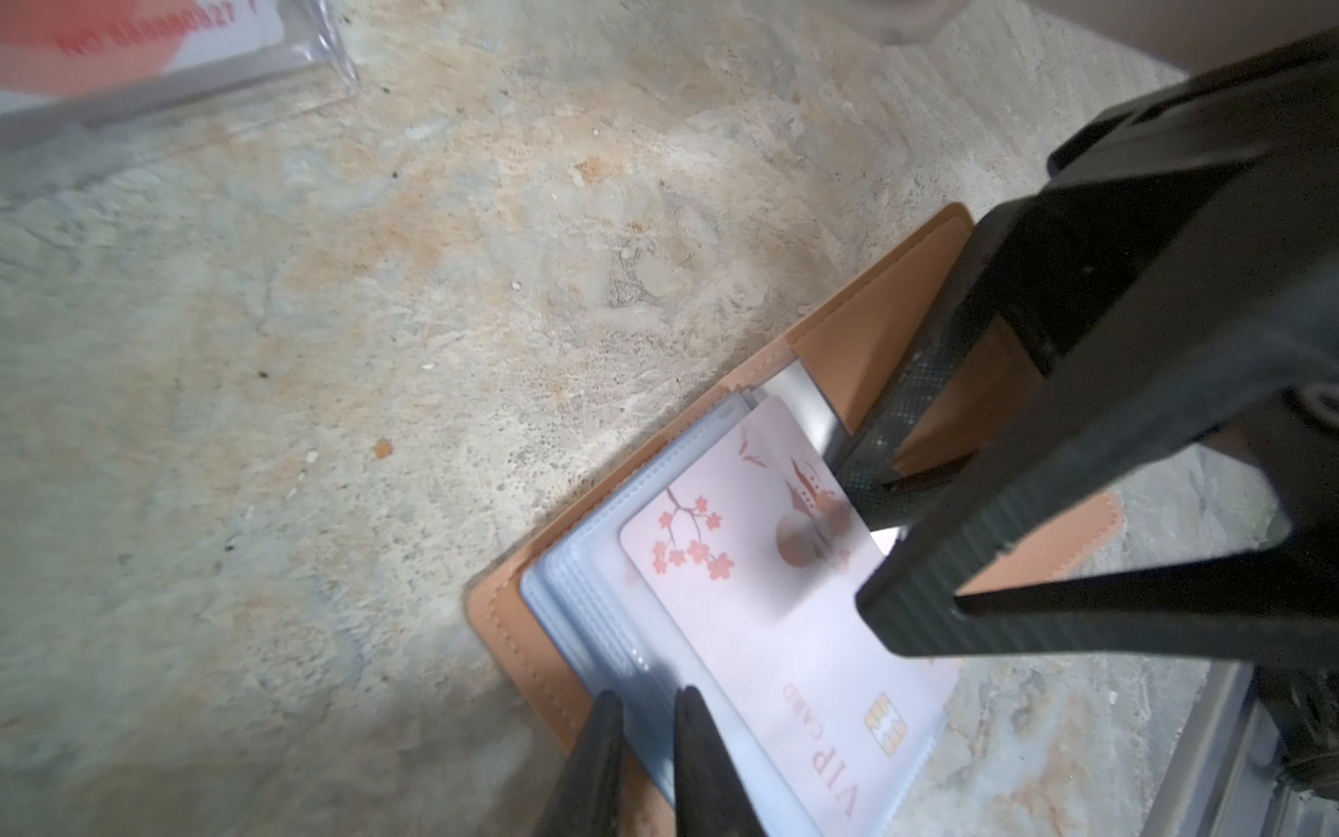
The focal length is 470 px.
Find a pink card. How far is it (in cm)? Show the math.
Pixel: (750, 547)
Edge pixels: (695, 463), (914, 777)
Size in pixels = √((914 − 695)² + (777 − 463)²) = 383 px
Real size ≈ 9.4 cm
Depth = focal length × real size ÷ size in pixels = 470 × 9.4 ÷ 383 = 11.5 cm
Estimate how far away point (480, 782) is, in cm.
8.5
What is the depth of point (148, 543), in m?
0.075
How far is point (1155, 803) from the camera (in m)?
0.161
